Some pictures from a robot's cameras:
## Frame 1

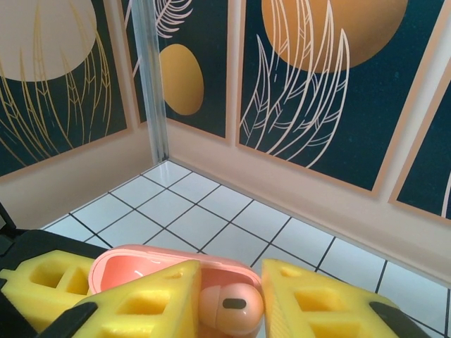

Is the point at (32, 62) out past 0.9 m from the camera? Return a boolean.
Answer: False
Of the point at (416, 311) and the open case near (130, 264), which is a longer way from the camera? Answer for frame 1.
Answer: The point at (416, 311)
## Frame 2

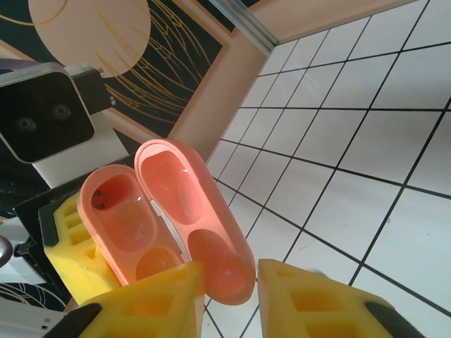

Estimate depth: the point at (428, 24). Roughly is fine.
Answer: Roughly 0.39 m
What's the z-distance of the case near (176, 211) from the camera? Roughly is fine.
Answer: Roughly 0.09 m
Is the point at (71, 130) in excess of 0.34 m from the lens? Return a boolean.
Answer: False
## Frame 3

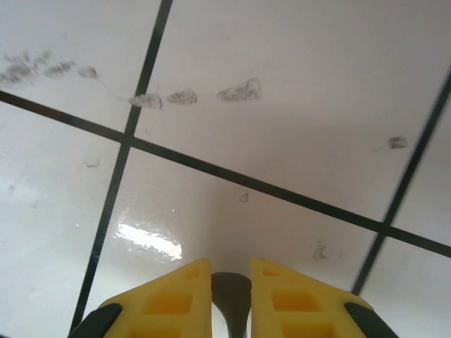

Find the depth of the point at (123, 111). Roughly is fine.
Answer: Roughly 0.10 m
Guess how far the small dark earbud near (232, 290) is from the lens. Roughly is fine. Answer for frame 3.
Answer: Roughly 0.09 m
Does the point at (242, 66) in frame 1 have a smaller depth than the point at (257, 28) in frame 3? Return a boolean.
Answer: False
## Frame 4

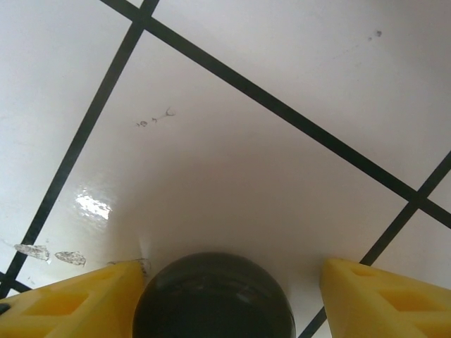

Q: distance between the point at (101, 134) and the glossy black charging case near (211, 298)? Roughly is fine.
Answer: Roughly 0.06 m
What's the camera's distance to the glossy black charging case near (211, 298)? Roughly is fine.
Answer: Roughly 0.07 m
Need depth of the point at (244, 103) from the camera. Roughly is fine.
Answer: Roughly 0.08 m
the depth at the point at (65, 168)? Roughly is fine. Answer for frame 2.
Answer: Roughly 0.17 m
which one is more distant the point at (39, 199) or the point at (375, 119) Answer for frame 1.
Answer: The point at (39, 199)
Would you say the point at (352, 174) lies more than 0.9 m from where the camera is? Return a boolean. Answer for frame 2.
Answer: False
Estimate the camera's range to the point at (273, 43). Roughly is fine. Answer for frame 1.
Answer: Roughly 0.52 m
